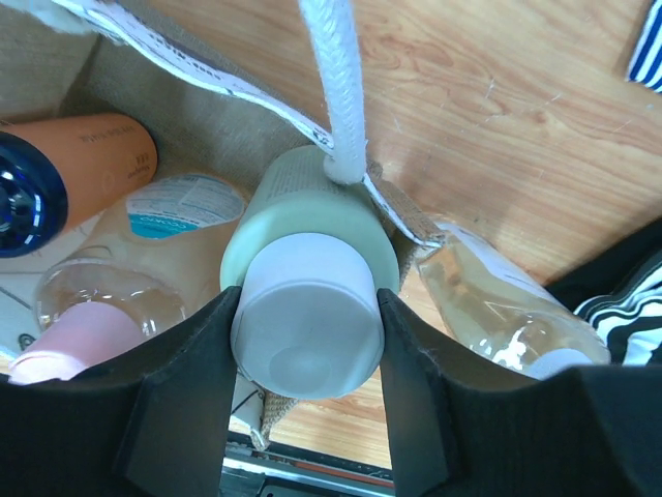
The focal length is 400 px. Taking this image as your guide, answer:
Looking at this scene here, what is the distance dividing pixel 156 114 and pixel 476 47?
0.230 m

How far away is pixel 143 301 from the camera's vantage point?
0.155 metres

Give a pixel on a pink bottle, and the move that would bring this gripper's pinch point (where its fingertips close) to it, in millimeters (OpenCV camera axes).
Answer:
(72,337), offset (-77, 10, -19)

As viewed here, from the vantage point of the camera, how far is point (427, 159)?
307 mm

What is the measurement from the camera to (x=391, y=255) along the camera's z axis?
0.527 feet

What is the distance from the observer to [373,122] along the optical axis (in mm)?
295

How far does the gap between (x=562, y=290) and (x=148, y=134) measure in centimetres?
35.0

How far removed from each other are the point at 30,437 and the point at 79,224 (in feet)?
0.573

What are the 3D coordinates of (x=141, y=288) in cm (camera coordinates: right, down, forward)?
(-7.3, 1.7, 15.6)

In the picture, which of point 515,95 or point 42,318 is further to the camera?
point 515,95

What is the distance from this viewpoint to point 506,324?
0.616ft

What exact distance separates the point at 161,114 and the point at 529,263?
12.47 inches

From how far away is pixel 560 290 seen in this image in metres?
0.341

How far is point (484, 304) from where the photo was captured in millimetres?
201

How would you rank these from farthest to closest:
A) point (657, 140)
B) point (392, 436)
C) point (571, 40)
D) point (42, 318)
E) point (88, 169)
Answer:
point (657, 140)
point (571, 40)
point (88, 169)
point (42, 318)
point (392, 436)

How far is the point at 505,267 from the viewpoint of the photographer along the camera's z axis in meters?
0.234

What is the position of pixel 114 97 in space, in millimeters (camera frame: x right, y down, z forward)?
(-150, -104, 280)

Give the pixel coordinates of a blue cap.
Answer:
(25, 197)

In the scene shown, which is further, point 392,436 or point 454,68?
point 454,68
